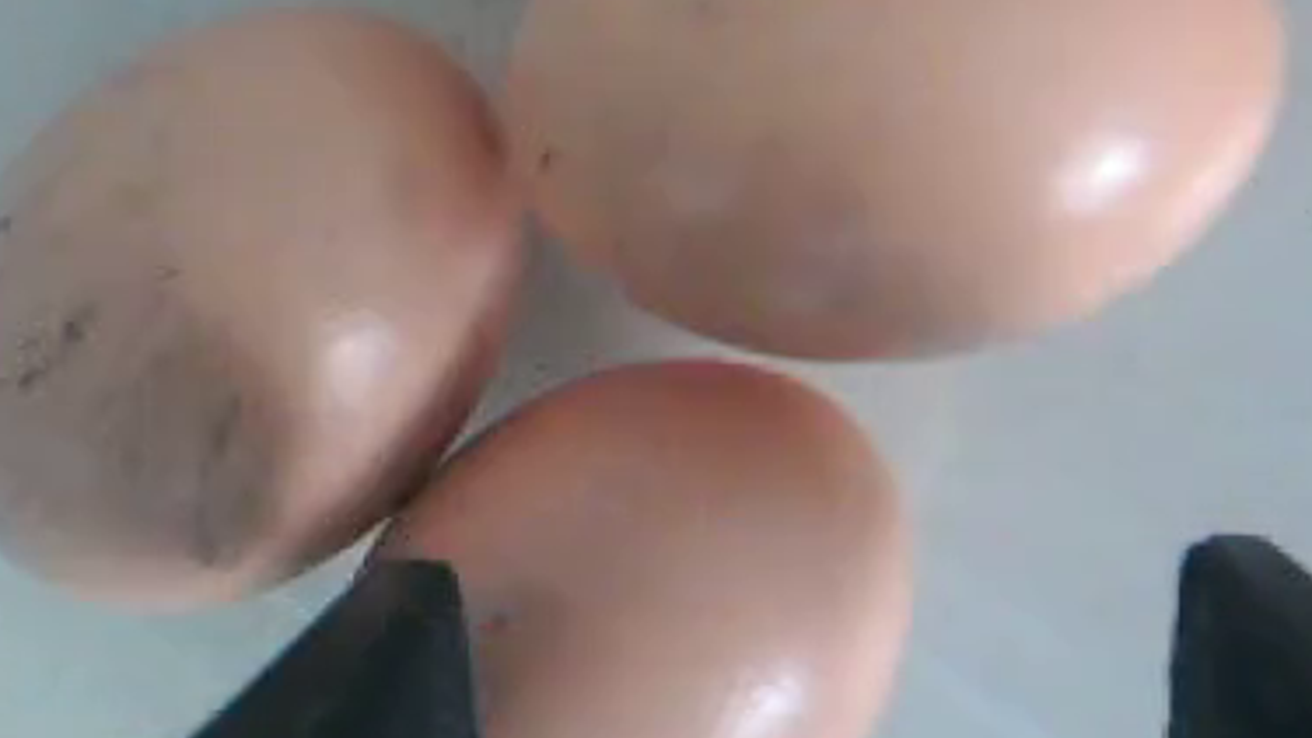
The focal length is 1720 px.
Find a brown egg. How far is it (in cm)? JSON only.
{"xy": [236, 281], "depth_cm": 13.3}
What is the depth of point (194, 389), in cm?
13.4
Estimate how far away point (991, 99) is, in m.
0.12
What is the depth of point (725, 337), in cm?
13.3
